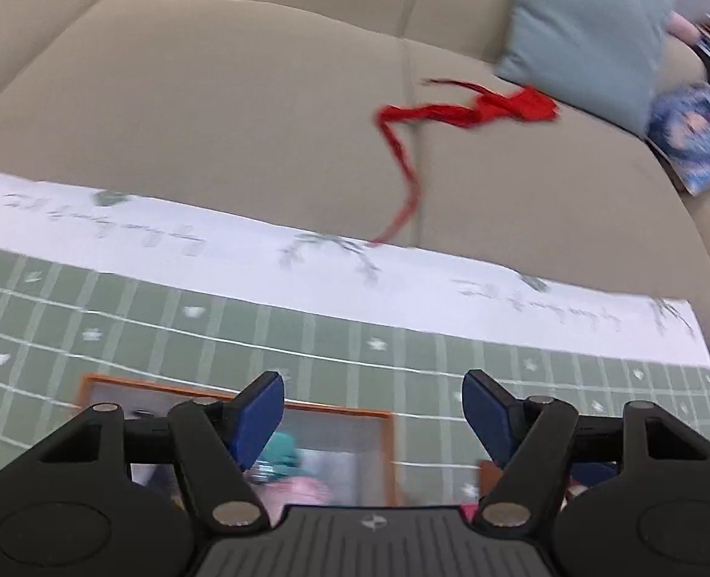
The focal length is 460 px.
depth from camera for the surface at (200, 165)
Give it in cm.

55

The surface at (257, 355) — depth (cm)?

43

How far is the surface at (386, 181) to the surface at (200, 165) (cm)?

25

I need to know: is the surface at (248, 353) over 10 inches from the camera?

Yes.

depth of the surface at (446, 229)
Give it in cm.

61

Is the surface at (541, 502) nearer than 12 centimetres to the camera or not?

Yes.

